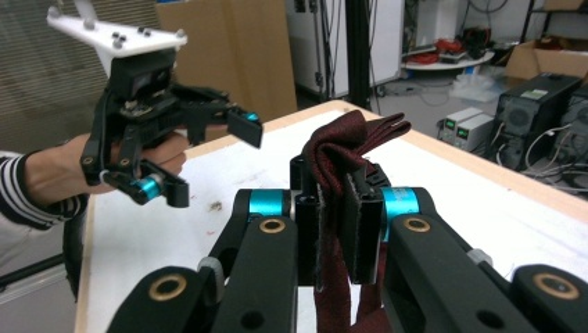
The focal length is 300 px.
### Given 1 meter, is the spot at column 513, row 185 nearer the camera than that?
yep

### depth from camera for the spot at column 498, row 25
2.86 meters

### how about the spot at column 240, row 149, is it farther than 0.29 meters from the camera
yep

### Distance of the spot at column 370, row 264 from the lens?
0.08 meters

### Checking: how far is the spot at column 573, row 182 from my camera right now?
1.30 meters

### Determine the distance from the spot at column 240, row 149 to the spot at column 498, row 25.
3.34 meters

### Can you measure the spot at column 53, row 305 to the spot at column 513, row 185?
1.69 meters

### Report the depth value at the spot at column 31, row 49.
1.91 meters

